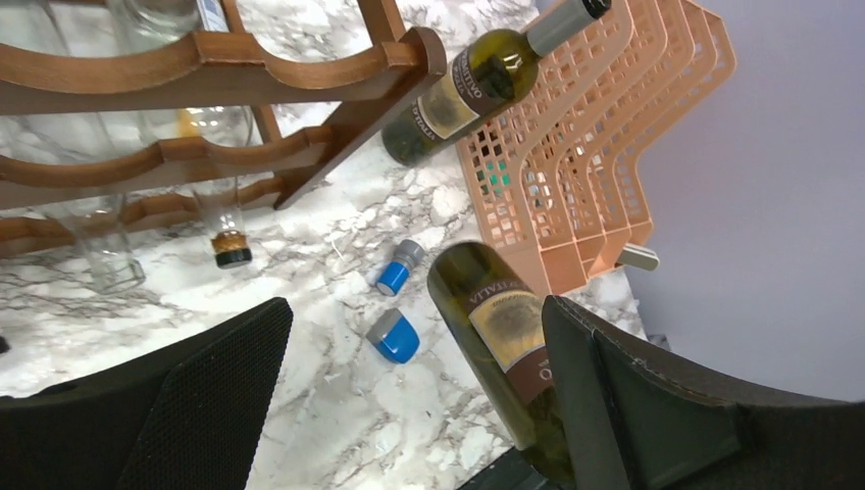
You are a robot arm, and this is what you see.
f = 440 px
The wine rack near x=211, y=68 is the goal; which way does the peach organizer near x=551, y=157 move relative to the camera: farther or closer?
closer

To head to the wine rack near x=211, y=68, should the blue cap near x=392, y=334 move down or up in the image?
up

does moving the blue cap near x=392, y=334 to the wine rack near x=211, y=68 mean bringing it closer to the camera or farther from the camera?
closer

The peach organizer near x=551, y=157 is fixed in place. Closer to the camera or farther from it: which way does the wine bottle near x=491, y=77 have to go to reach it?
farther

